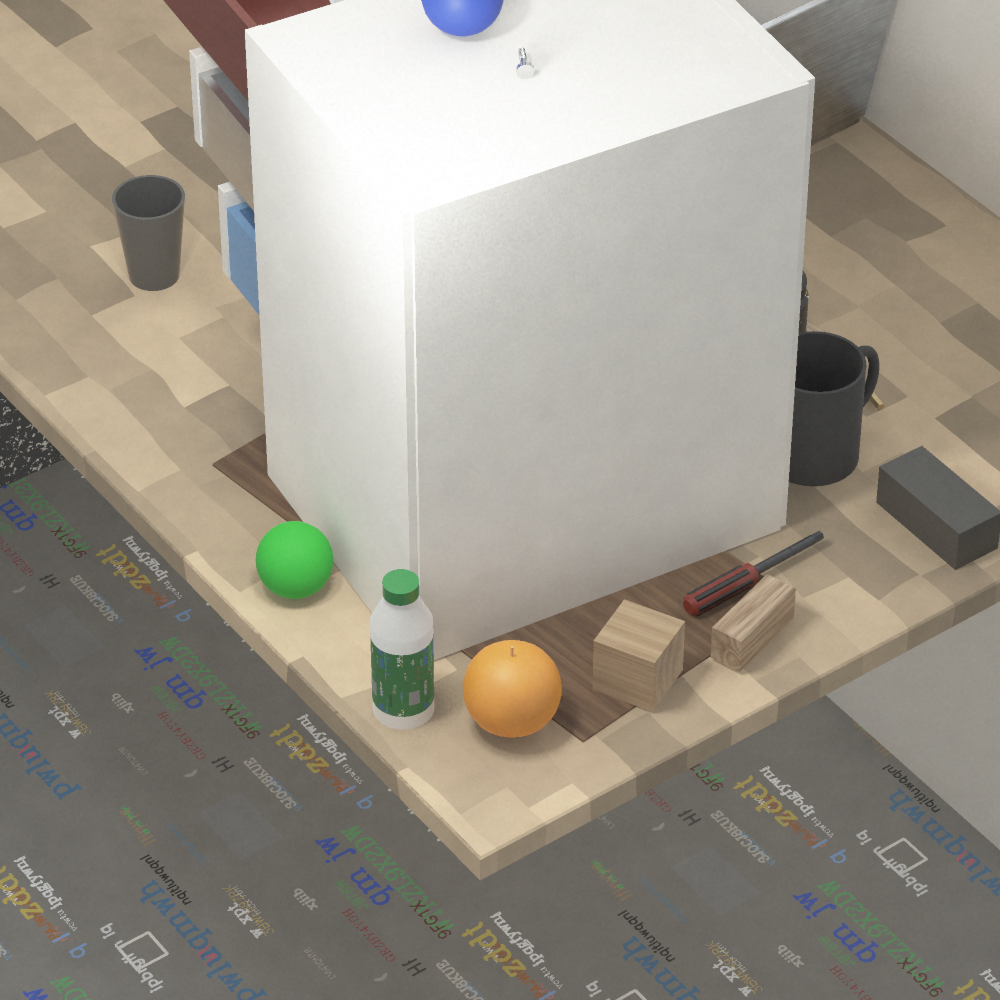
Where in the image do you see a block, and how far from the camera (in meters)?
[938, 507], 3.406 meters

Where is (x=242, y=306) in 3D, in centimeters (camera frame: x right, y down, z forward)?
(-24.1, -18.1, 367.9)

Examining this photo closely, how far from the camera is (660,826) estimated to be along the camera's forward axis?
4.278 metres

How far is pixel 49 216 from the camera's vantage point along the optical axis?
3782 millimetres

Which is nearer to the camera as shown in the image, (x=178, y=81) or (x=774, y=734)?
(x=178, y=81)

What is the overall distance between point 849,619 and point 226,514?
55.6 centimetres

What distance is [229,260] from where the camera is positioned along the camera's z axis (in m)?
3.481

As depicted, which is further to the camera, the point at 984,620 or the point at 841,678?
the point at 984,620

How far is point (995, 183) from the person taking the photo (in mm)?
3765

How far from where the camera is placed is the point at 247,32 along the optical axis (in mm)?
3176

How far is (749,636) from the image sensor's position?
10.810 ft

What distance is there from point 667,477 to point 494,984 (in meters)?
0.953

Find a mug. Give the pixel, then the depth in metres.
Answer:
(829, 407), 3.430 metres

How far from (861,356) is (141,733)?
1.234 meters

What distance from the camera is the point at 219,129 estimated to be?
3391 mm

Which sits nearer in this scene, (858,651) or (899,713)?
(858,651)

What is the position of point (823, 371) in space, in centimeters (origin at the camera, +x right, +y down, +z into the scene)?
(28.9, -11.5, 350.8)

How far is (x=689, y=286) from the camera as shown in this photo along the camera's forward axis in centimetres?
319.8

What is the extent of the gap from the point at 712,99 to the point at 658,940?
1306mm
